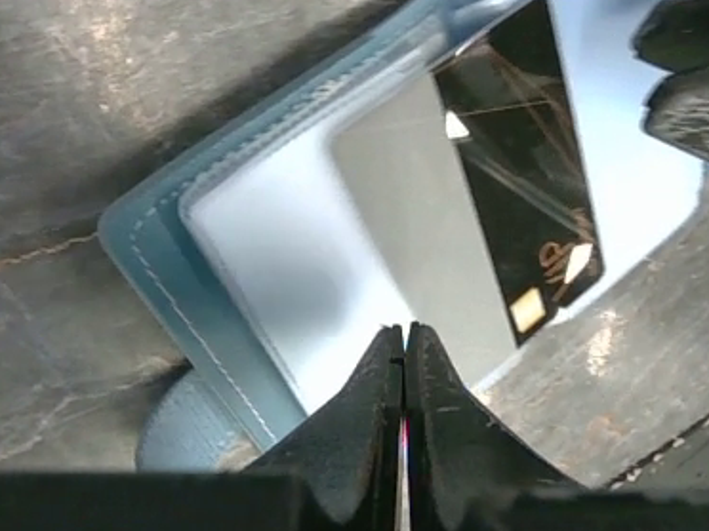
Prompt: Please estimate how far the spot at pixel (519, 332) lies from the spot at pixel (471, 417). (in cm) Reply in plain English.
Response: Looks like 9.3cm.

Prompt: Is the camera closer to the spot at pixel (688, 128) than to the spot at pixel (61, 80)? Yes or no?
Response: No.

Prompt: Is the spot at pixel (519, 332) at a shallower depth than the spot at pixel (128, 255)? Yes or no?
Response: No.

